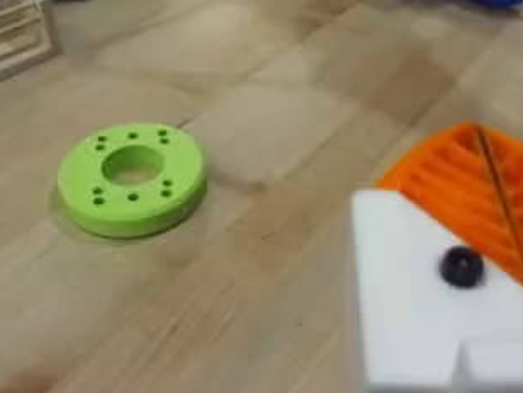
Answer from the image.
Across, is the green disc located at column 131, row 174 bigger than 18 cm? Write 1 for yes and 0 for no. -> 0
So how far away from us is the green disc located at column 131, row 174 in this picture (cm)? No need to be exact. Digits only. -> 40
